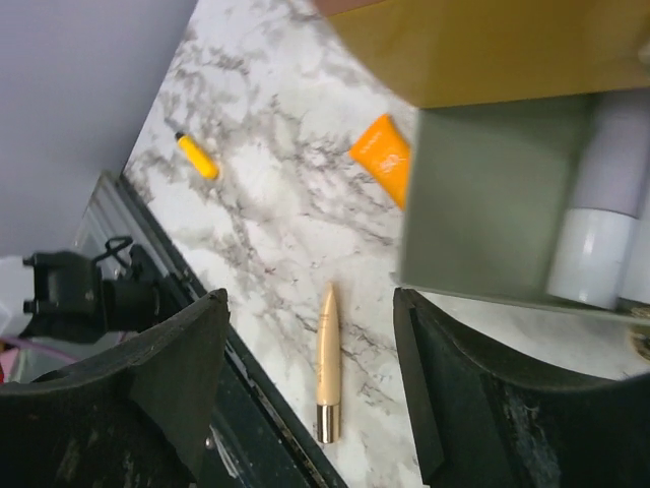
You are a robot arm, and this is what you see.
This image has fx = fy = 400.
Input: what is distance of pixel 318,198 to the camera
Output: 367 millimetres.
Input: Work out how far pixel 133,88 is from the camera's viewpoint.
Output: 613 millimetres.
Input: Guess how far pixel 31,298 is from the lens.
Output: 365 millimetres.
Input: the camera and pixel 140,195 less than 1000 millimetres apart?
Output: Yes.
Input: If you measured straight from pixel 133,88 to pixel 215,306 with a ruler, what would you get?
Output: 610 millimetres.
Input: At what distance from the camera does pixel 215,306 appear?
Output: 131 millimetres.
